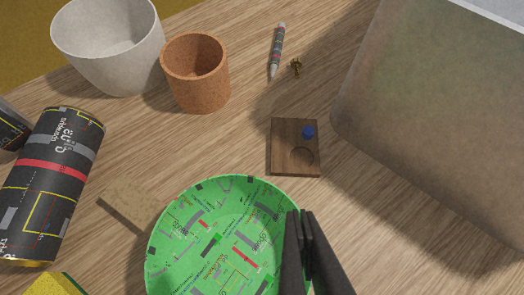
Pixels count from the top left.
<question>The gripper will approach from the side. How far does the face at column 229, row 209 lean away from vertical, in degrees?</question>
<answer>about 48°</answer>
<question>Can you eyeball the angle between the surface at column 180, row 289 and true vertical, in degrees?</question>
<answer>about 40°</answer>
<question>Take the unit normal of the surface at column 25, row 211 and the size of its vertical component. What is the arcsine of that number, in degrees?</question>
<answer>about 62°</answer>
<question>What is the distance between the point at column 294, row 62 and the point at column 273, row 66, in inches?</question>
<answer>about 1.0 inches</answer>
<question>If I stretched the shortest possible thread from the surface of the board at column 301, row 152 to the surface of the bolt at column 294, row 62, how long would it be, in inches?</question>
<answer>about 2.3 inches</answer>
